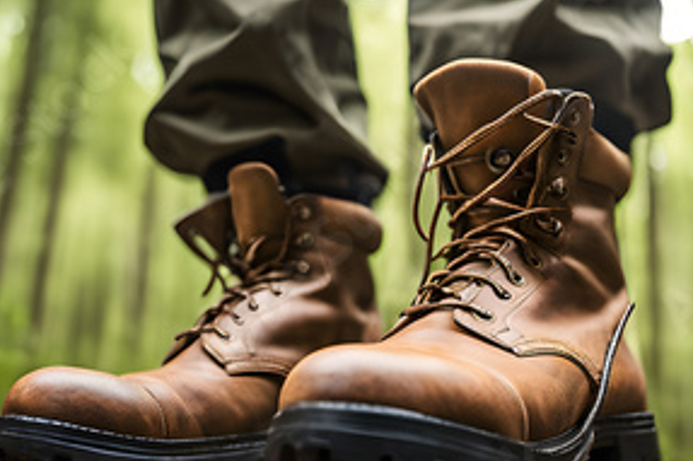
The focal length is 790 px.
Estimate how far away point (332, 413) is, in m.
0.365
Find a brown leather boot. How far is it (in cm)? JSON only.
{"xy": [488, 317], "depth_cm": 47.0}
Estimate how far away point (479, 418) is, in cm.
38.5
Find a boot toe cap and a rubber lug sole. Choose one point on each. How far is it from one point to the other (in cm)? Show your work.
Boot toe cap: pixel (409, 384), depth ≈ 37.6 cm
Rubber lug sole: pixel (443, 454), depth ≈ 36.5 cm
Gap in the image plane ≈ 3.4 cm
Depth gap = 37.6 - 36.5 = 1.1 cm
Straight-line distance = √(gap in the image plane² + depth gap²) = √(3.4² + 1.1²) = 3.6 cm
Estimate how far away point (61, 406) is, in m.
0.448
